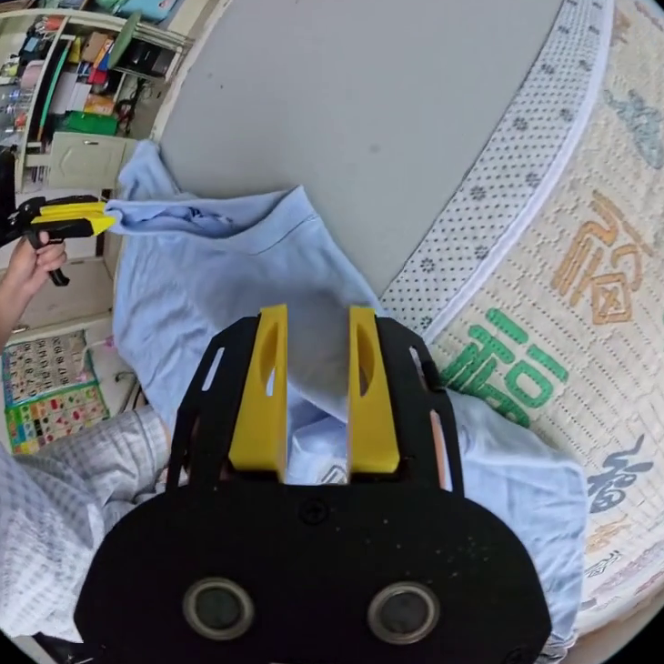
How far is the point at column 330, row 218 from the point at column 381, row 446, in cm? About 19.6 centimetres.
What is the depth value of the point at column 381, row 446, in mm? About 66 millimetres.
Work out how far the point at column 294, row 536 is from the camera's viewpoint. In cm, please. About 4.3 centimetres.
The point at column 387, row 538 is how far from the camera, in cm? About 4.3 centimetres.
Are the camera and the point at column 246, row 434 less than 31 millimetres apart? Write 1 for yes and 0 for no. 0
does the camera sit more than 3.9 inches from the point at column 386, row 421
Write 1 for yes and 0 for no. 0
